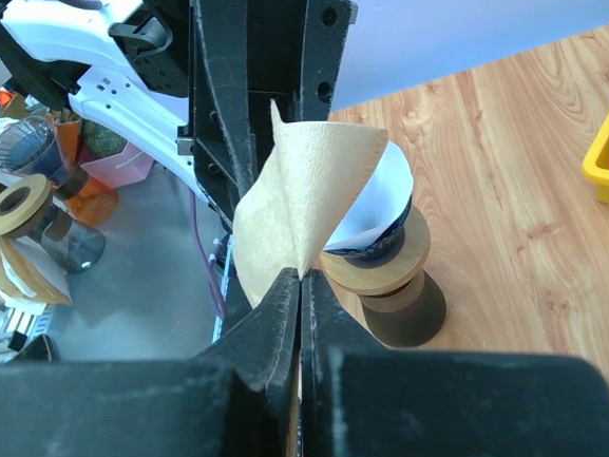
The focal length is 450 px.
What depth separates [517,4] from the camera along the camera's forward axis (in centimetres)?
67.6

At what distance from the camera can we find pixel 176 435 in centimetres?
3.1

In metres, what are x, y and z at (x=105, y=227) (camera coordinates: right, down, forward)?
(-0.374, -0.002, 0.845)

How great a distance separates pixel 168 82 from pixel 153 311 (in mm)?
421

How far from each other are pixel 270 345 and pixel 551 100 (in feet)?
2.127

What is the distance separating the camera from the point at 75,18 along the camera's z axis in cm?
37.9

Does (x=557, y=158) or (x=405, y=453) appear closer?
(x=405, y=453)

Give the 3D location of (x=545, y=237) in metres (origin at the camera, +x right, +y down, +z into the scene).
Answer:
(0.265, 0.010, 0.498)

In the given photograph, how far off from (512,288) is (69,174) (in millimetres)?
723

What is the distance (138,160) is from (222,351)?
832 mm

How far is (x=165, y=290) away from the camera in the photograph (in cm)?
68.2

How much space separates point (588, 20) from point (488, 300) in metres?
0.505

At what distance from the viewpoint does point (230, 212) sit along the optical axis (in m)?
0.226

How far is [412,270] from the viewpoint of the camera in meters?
0.380

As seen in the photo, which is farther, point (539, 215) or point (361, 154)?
point (539, 215)

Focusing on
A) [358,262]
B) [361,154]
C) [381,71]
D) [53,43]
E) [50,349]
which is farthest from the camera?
[381,71]

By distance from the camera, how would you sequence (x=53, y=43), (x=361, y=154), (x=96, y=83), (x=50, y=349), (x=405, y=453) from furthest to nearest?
(x=50, y=349) > (x=96, y=83) > (x=53, y=43) > (x=361, y=154) > (x=405, y=453)

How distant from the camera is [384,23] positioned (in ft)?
2.325

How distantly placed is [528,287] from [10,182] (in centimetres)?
86.1

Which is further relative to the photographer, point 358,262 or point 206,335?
point 206,335

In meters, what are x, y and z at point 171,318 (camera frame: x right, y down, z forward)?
(-0.190, 0.128, 0.645)

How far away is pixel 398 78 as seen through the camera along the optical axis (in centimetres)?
78.4

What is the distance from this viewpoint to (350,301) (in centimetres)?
55.1
